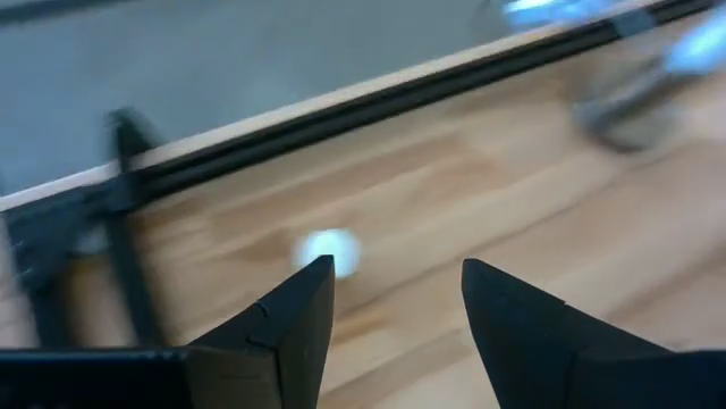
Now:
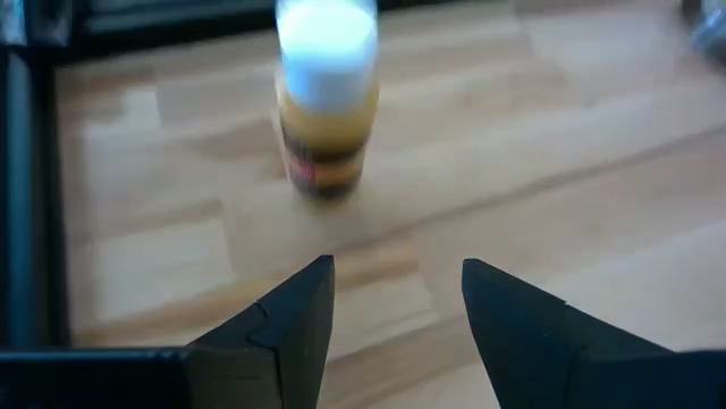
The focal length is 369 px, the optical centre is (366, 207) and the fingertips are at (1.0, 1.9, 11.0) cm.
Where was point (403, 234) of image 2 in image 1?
[376, 300]
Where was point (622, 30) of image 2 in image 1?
[527, 118]
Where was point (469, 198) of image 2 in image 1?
[421, 269]
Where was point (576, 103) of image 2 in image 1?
[498, 184]
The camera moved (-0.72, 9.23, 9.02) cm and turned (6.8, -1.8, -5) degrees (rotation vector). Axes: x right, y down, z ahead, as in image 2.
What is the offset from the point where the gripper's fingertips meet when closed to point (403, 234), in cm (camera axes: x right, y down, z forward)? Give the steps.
Same point in image 1: (376, 300)
Lens distortion: small
Without the rotation = (376, 300) rotated by (-6.8, 1.8, 5) degrees = (378, 349)
Shift in y = 349 - 234 = 115 px
Pixels from centre = 349 - 207 = 142 px
Depth = (focal length * move down - pixels from centre * move ahead) / shift = (369 * 9.23 - 142 * 9.02) / 115 = (3405.87 - 1280.84) / 115 = 2125.03 / 115 = 18.5 cm
Right of the camera = (x - centre x) * depth / focal length = (403 - 366) * 18.5 / 369 = 1.9 cm
Down from the camera = (y - centre y) * depth / focal length = (234 - 207) * 18.5 / 369 = 1.4 cm
From the fingertips = (right, down, depth) - fingertips = (1.9, 1.4, 18.5) - (1.0, 1.9, 11.0) = (0.9, -0.5, 7.5) cm
Would the fingertips close on that exact spot? no
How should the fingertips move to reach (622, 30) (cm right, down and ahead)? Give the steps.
Same point in image 1: (527, 118)
Lens distortion: small
Without the rotation = (527, 118) rotated by (-6.8, 1.8, 5) degrees = (543, 177)
Shift in y = 177 - 30 = 147 px
Pixels from centre = 177 - 207 = -30 px
Depth = (focal length * move down - pixels from centre * move ahead) / shift = (369 * 9.23 - (-30) * 9.02) / 147 = (3405.87 - (-270.6)) / 147 = 3676.47 / 147 = 25.0 cm
Right of the camera ≈ 17.6 cm
Down from the camera ≈ -12.2 cm
From the fingertips = (right, down, depth) - fingertips = (17.6, -12.2, 25.0) - (1.0, 1.9, 11.0) = (16.6, -14.1, 14.0) cm
Would the fingertips close on that exact spot? no
